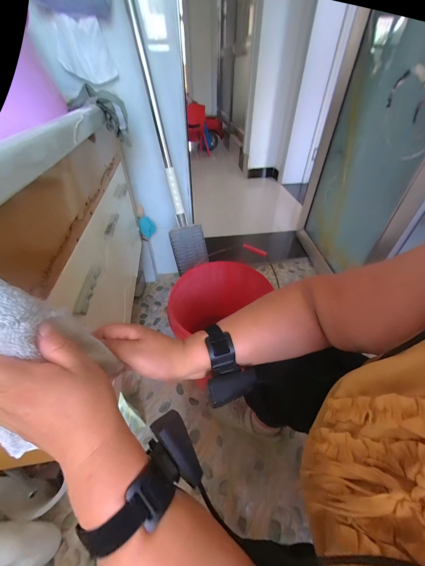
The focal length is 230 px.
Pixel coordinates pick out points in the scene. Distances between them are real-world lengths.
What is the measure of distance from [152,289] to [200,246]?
1.627 ft

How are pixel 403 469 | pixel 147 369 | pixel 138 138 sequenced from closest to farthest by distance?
pixel 403 469 → pixel 147 369 → pixel 138 138

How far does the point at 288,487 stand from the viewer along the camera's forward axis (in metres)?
0.636

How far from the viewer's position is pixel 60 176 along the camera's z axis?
693 millimetres

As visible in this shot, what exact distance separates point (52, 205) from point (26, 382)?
0.771m

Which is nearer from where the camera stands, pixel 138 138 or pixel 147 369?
pixel 147 369

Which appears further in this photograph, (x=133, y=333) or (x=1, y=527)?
(x=1, y=527)

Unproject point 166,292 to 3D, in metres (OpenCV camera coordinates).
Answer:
(-0.234, 0.051, 1.172)

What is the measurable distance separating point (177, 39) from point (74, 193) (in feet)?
2.086

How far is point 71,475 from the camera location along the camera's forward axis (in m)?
0.190

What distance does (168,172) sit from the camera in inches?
28.79

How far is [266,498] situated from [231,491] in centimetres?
9.6

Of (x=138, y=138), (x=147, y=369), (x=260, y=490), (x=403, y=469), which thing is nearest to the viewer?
(x=403, y=469)

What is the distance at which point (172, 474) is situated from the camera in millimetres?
220

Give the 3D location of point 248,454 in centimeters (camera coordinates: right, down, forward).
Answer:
(10.9, 51.9, 69.2)

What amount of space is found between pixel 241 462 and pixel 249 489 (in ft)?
0.204

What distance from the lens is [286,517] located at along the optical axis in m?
0.590

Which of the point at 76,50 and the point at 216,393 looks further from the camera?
the point at 76,50

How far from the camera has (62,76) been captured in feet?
2.335

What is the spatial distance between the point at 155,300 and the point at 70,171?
2.105ft

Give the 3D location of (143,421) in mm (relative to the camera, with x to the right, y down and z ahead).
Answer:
(-221, 447, 737)

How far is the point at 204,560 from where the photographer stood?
0.596ft

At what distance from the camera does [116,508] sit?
177 millimetres
